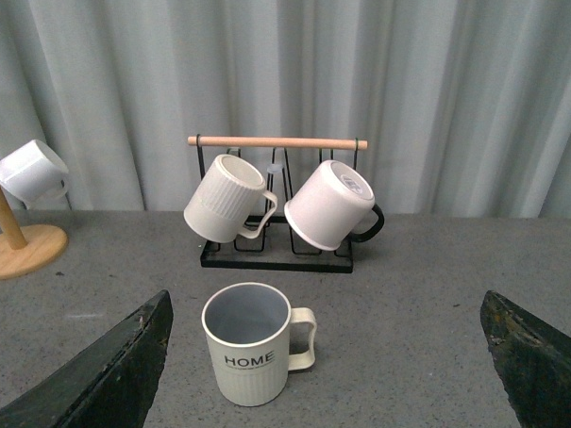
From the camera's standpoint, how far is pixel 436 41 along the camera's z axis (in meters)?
0.55

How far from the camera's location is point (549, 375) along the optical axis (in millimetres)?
75

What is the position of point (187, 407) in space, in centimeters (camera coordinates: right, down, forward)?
(-9.7, 19.2, 36.9)

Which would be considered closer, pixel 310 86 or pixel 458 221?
pixel 310 86

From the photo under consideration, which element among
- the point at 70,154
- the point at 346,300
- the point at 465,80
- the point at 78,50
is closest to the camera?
the point at 346,300

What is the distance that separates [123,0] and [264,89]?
0.768ft

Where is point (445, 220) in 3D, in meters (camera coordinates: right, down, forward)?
(0.289, 0.011, 0.676)

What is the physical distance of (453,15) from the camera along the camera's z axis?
20.69 inches

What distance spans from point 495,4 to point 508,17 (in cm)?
2.6

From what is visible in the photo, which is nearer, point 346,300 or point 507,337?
point 507,337

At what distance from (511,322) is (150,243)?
0.59 m

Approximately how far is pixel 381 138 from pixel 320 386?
43.9 cm

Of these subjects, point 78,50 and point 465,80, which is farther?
point 465,80

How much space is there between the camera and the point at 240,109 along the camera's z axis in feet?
2.07

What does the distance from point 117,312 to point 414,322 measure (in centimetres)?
37.5

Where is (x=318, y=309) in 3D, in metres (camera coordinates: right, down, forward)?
(0.042, 0.123, 0.482)

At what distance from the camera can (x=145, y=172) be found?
2.224 ft

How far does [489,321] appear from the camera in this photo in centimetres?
9.5

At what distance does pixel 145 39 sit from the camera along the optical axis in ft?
1.81

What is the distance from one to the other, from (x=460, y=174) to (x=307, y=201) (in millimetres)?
363

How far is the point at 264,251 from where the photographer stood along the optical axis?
23.19 inches

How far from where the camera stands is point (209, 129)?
624mm

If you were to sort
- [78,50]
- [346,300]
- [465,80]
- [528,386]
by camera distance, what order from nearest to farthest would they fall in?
[528,386] < [346,300] < [78,50] < [465,80]
